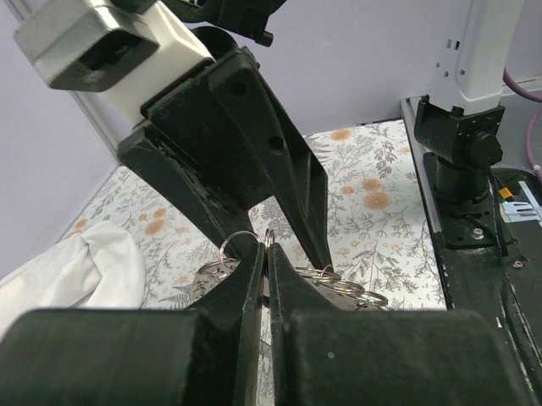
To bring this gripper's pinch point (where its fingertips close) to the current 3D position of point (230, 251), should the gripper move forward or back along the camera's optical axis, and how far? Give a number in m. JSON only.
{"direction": "forward", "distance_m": 0.032}

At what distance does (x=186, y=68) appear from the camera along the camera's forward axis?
16.3 centimetres

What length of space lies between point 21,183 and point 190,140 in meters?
0.662

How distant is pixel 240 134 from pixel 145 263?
0.437m

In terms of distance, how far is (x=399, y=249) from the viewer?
0.429 metres

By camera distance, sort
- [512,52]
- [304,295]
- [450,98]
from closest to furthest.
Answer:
[304,295], [450,98], [512,52]

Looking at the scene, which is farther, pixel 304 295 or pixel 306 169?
pixel 306 169

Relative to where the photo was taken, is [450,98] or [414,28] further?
[414,28]

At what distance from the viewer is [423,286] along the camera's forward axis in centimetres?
38.2

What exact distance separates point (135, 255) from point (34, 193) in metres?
0.328

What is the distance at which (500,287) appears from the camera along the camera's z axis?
354 mm

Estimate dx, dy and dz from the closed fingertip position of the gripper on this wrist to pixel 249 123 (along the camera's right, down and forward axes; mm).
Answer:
(-8, -59, 10)

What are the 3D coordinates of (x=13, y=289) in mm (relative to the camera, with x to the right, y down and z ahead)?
(-437, 139, 549)

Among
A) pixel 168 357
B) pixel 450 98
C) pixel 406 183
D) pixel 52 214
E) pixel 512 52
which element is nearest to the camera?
pixel 168 357

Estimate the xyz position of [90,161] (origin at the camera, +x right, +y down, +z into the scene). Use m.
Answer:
(-0.462, -0.117, 0.826)

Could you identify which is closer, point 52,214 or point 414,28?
point 414,28

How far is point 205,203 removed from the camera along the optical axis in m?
0.178

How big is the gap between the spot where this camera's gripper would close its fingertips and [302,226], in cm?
3.1

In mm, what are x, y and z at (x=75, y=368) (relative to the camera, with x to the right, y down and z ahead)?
(-19, 15, 31)

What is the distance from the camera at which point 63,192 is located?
744mm

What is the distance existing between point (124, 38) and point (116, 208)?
65.2 cm

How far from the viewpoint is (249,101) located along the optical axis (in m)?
0.154

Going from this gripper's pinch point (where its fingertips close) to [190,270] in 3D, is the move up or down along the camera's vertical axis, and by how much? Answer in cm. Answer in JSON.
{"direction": "down", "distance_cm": 7.9}

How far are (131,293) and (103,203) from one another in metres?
0.339

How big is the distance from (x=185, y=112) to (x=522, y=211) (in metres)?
0.445

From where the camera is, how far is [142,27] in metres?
0.139

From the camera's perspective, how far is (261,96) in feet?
0.505
